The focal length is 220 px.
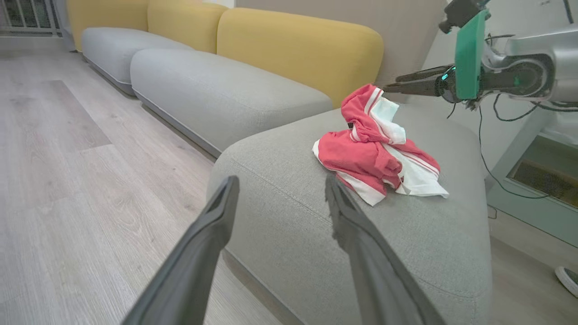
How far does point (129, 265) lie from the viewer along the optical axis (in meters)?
0.553

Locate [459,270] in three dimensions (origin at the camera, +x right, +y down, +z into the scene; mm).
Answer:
(246, 167, 306)

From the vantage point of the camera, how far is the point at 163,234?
0.646 m

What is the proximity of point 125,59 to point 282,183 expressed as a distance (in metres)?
1.503

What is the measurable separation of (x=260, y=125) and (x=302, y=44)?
66.5 centimetres

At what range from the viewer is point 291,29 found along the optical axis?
121.5 centimetres

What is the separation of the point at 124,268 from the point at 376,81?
4.381 ft

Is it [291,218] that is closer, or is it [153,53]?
[291,218]

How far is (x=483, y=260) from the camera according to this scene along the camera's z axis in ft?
1.074

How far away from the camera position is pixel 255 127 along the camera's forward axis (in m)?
0.774

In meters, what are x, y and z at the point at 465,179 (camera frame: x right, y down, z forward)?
(0.421, 0.059, 0.511)

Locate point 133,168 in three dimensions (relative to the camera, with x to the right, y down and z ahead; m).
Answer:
(-0.618, 0.055, 0.879)

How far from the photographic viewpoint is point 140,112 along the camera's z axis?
1331mm

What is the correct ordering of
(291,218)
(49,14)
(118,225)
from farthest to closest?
(49,14) → (118,225) → (291,218)

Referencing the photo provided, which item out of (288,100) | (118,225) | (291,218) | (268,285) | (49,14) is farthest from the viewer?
(49,14)

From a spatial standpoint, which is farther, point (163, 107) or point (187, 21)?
point (187, 21)

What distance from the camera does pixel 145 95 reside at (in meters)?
1.258

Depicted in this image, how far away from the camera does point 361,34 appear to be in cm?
103.3

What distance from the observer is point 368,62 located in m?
1.079

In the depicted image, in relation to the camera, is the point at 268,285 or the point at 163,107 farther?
the point at 163,107

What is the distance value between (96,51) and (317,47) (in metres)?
1.680

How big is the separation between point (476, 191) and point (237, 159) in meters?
0.537

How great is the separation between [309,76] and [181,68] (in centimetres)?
64.0
